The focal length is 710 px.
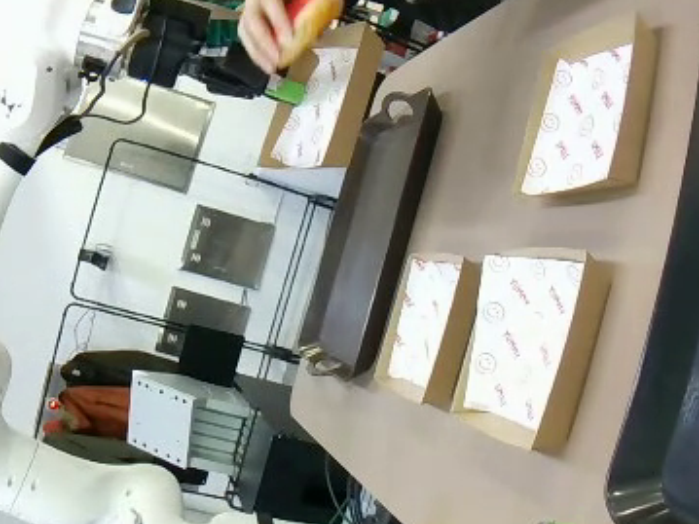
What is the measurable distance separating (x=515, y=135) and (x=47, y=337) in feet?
12.315

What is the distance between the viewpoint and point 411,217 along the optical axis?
33.98 inches

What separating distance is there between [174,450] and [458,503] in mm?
1554

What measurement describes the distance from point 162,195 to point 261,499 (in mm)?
2830

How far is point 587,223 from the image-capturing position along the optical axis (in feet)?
1.745

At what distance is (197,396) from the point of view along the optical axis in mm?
1972

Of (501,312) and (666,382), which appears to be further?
(501,312)

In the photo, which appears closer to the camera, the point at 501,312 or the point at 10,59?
the point at 501,312

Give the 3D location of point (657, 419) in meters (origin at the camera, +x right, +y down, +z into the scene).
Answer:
(0.180, 0.088, 0.378)

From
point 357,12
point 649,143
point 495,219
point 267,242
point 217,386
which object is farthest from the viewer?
point 267,242

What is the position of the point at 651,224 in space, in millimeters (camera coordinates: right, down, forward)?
(208, -29, 458)

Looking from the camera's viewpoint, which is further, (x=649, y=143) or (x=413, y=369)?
(x=413, y=369)

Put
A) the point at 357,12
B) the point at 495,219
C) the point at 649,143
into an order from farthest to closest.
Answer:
the point at 357,12
the point at 495,219
the point at 649,143

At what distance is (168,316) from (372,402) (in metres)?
3.491

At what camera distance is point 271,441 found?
5.649ft

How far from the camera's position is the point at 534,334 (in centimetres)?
53.0

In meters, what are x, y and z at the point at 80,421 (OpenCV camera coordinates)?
(-1.473, 0.851, 3.597)

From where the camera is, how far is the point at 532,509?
19.01 inches

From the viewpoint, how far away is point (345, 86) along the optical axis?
24.36 inches

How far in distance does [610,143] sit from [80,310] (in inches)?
153.05

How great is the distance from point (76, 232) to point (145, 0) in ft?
11.968

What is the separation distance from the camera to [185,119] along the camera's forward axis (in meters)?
4.296

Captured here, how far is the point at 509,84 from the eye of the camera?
727 millimetres
